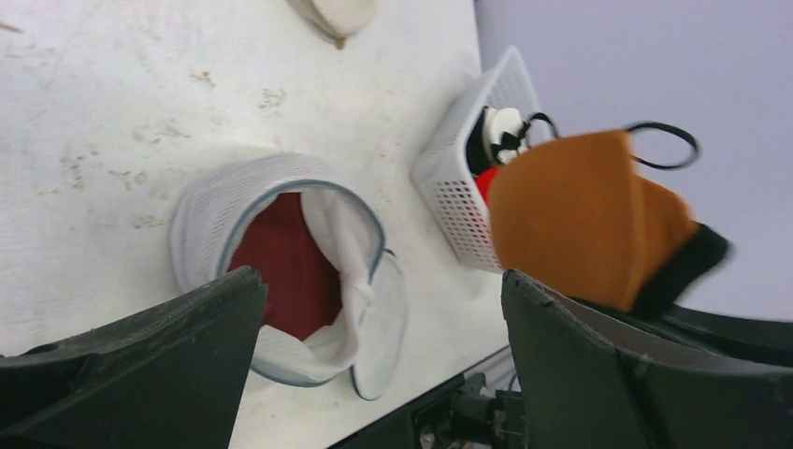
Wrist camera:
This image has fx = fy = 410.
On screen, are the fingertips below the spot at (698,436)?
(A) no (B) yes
(A)
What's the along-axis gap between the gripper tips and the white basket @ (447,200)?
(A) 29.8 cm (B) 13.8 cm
(A)
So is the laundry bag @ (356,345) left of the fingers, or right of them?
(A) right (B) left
(B)
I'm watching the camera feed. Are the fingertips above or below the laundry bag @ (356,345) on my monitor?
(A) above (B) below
(A)
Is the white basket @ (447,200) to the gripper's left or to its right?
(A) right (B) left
(A)
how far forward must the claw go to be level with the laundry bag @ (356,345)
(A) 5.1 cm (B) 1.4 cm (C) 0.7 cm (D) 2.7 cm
(A)
